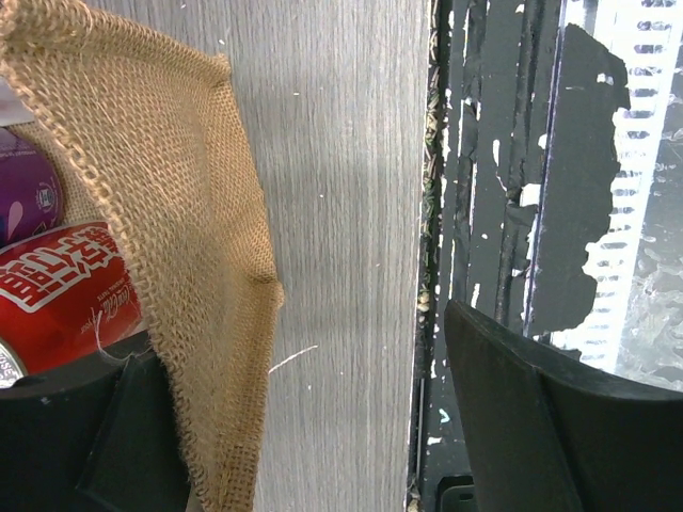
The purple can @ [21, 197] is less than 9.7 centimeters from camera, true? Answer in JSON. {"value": false}
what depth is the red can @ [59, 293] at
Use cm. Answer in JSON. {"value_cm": 15.5}
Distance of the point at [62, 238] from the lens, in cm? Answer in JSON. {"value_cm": 18.7}
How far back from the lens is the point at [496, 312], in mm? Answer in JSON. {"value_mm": 265}
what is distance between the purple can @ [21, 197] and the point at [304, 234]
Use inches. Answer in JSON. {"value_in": 5.4}
